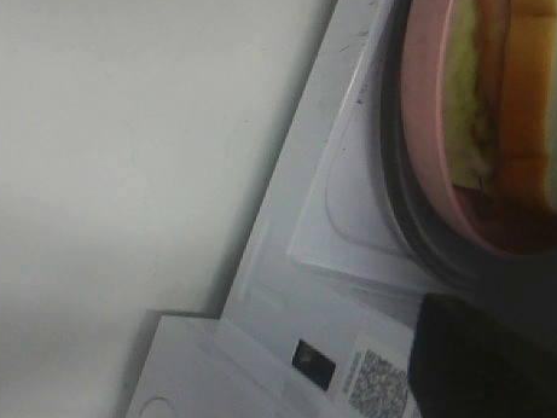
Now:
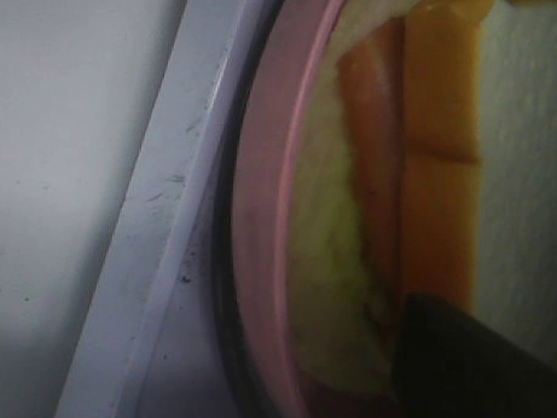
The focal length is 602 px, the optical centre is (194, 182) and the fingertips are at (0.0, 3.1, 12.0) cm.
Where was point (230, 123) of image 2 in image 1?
[396, 3]
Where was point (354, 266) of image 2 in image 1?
[469, 96]
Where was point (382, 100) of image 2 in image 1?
out of view
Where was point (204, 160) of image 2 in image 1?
[380, 23]
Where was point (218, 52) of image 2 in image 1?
out of view
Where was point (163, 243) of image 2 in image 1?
[353, 73]
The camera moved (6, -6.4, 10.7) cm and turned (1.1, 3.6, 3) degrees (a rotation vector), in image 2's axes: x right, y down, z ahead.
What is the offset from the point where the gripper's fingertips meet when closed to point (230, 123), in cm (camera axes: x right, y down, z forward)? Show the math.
In image 1: (396, 3)
Lens distortion: small
Corrected for the turn = (396, 3) rotated by (-1.1, -3.6, -3) degrees = (345, 10)
Disparity in x = 345 - 230 = 115 px
Pixels from centre = 345 - 194 = 151 px
Depth = (focal length * move right - pixels from centre * move ahead) / disparity = (602 * 6 - 151 * 10.7) / 115 = (3612 - 1615.7) / 115 = 1996.3 / 115 = 17.4 cm
Right of the camera = (x - centre x) * depth / focal length = (230 - 194) * 17.4 / 602 = 1.0 cm
Down from the camera = (y - centre y) * depth / focal length = (123 - 182) * 17.4 / 602 = -1.7 cm
From the fingertips = (right, down, depth) - fingertips = (1.0, -1.7, 17.4) - (0.0, 3.1, 12.0) = (1.0, -4.8, 5.4) cm
Is that point where the fingertips would close? no
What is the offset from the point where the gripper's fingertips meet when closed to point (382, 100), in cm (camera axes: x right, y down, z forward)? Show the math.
In image 1: out of view, so can't triangulate
Depth by eye: about 17.2 cm
Right of the camera = (x - centre x) * depth / focal length = (382 - 194) * 17.2 / 602 = 5.4 cm
Down from the camera = (y - centre y) * depth / focal length = (100 - 182) * 17.2 / 602 = -2.3 cm
From the fingertips = (right, down, depth) - fingertips = (5.4, -2.3, 17.2) - (0.0, 3.1, 12.0) = (5.4, -5.4, 5.2) cm
Is that point where the fingertips would close? no
